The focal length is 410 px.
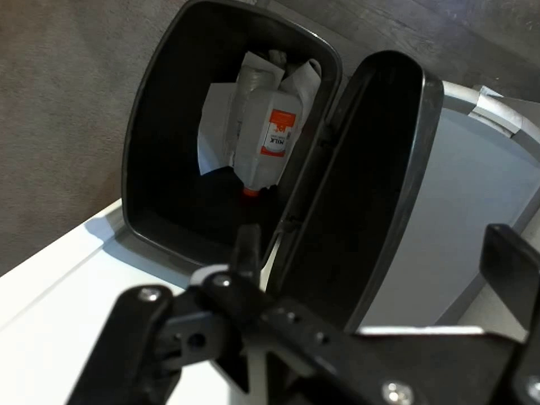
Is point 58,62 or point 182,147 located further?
point 58,62

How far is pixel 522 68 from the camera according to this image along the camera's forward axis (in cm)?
106.2

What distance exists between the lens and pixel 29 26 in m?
1.14

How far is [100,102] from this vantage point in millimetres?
1181

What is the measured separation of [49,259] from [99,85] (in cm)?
68.9

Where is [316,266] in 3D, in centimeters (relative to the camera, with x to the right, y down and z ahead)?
(6.3, 8.6, 55.0)

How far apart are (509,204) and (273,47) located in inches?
25.84

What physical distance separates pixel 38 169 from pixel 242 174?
683mm

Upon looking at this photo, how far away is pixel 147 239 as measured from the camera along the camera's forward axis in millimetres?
668

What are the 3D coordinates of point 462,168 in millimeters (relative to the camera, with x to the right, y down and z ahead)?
(270, -48, 562)

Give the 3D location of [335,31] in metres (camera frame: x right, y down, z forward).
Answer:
(0.173, -0.450, 1.075)

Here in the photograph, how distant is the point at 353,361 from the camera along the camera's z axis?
0.249 ft

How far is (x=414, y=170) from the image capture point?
0.33 meters

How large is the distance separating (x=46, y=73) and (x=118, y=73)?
197 mm

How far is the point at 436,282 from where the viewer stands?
601mm

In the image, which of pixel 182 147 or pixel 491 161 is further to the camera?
pixel 182 147

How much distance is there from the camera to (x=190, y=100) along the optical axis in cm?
82.3

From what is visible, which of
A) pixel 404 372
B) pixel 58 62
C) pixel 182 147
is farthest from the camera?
pixel 58 62

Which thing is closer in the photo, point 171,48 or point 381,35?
point 171,48

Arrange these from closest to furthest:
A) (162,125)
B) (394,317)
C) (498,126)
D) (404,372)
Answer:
1. (404,372)
2. (498,126)
3. (394,317)
4. (162,125)

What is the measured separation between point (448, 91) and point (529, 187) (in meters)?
0.18

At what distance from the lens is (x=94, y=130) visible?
3.957 feet

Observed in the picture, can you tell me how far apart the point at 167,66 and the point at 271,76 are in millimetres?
418
